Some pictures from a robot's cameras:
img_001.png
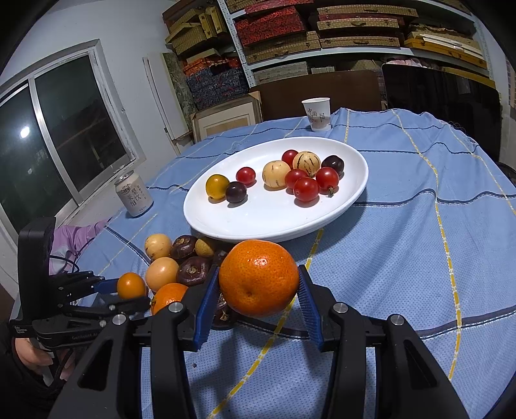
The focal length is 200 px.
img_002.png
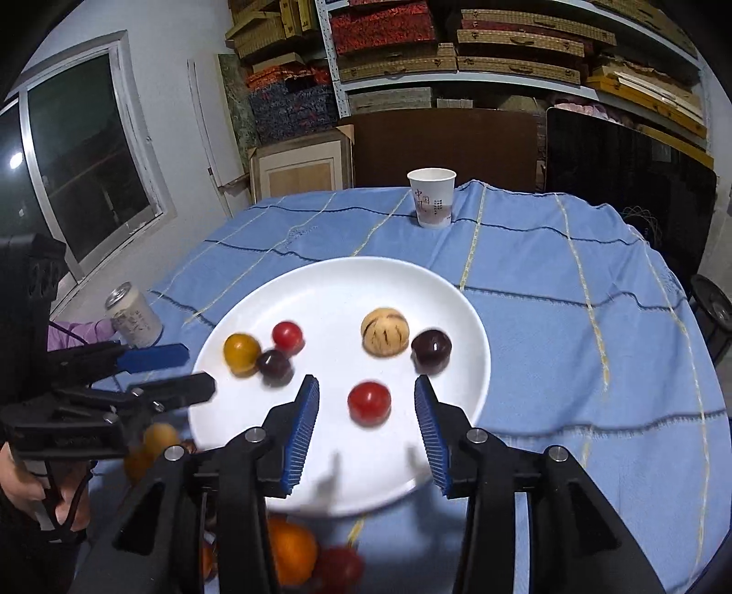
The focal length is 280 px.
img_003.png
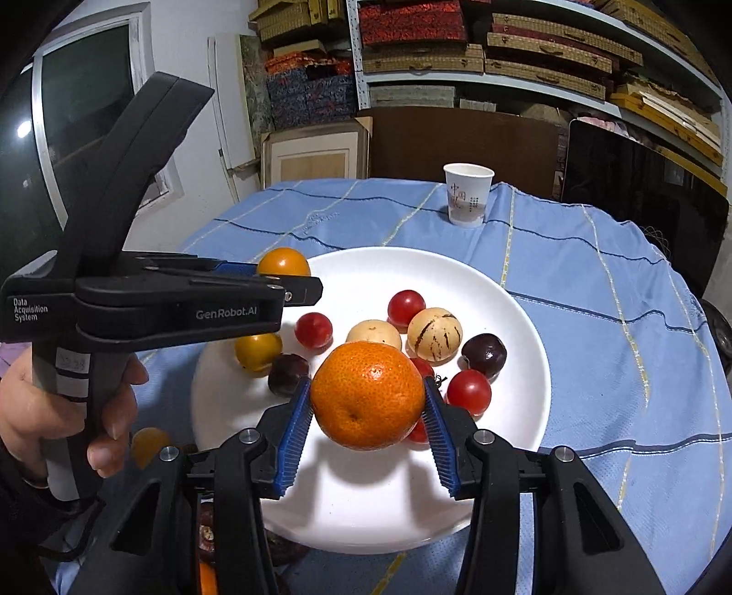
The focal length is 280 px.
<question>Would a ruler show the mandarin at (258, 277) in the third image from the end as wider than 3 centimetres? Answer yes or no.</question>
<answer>yes</answer>
